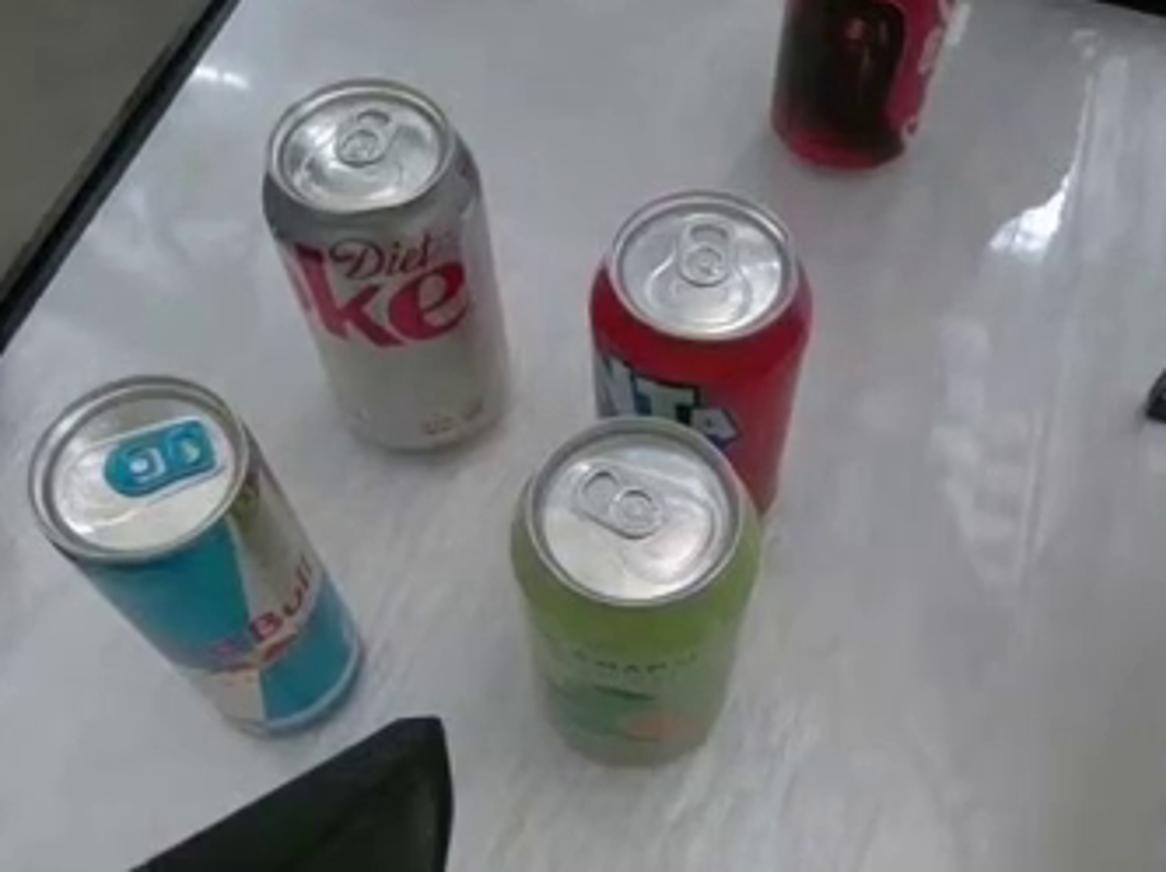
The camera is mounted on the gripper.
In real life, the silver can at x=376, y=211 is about 12.4 centimetres long.
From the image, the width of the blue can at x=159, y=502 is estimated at 5.2 centimetres.
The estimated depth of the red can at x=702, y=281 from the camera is 31.8 centimetres.
